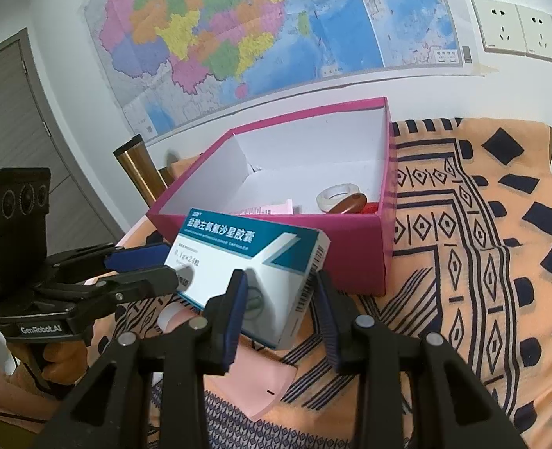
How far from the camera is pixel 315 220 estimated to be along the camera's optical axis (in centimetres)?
16.4

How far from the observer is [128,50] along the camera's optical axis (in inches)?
17.19

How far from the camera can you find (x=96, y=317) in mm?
97

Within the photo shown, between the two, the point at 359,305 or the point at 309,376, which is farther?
the point at 359,305

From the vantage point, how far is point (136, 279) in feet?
0.402

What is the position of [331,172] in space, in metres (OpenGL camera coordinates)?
(0.091, 0.085, -0.381)

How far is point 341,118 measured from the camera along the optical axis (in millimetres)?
328

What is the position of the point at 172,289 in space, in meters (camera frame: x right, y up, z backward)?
(-0.064, -0.041, -0.136)

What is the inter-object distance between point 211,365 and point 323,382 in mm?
142

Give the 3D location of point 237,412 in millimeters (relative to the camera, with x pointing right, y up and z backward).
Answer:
(-34, -165, -162)

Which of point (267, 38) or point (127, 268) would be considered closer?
point (127, 268)

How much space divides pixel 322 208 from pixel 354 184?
6.7 centimetres

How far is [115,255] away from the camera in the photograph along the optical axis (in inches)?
6.30

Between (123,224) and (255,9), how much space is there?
1445 mm

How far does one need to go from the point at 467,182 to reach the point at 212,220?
0.330m

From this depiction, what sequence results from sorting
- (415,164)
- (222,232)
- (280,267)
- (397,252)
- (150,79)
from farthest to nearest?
(150,79), (415,164), (397,252), (222,232), (280,267)

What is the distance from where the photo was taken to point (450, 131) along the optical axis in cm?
26.8

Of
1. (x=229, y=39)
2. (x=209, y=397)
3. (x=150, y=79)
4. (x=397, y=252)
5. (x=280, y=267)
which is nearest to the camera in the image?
(x=280, y=267)

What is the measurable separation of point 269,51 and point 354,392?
480 millimetres

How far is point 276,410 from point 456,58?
0.477m

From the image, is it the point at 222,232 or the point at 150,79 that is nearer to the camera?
the point at 222,232

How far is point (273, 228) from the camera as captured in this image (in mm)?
136

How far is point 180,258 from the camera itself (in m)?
0.164
